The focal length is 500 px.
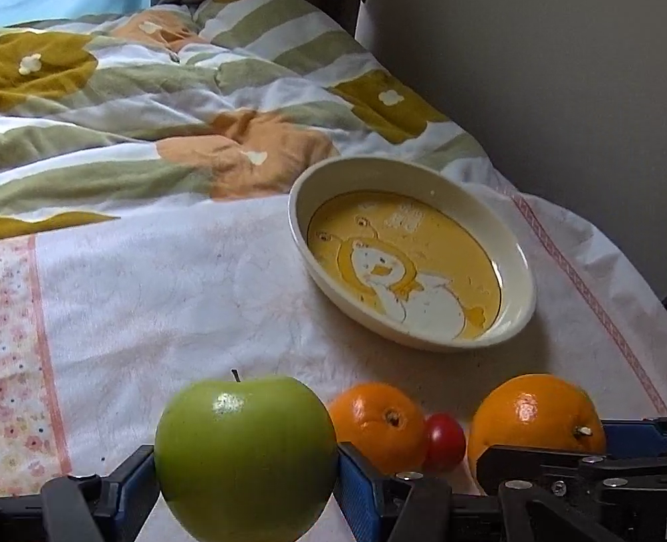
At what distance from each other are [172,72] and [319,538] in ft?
2.550

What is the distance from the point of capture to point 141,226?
348mm

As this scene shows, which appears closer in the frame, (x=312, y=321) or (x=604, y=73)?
(x=312, y=321)

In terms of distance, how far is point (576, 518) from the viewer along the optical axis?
81mm

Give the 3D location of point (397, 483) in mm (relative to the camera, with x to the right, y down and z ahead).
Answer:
(15, 45, 101)

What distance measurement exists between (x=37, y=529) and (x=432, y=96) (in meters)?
1.331

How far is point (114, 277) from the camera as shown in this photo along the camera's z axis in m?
0.305

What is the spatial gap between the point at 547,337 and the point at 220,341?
26.3cm

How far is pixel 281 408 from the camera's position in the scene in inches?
4.84

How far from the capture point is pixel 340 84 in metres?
1.010

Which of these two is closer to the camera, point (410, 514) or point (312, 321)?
point (410, 514)

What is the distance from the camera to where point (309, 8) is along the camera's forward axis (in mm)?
1071

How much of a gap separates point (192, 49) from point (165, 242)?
2.582 ft

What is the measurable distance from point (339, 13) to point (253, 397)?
1506 mm

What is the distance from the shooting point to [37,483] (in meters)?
0.200

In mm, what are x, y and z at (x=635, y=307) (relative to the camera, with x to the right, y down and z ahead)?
(300, 24, 426)

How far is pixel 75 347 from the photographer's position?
26.1cm

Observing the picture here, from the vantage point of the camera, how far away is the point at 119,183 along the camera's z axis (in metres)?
0.613

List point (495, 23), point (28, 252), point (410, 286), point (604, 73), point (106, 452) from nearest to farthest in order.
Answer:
point (106, 452)
point (28, 252)
point (410, 286)
point (604, 73)
point (495, 23)

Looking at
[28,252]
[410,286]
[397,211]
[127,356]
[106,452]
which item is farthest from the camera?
[397,211]

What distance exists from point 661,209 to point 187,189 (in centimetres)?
83.2

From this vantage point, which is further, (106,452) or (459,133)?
(459,133)

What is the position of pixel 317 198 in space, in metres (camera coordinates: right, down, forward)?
(-0.012, -0.058, 0.393)
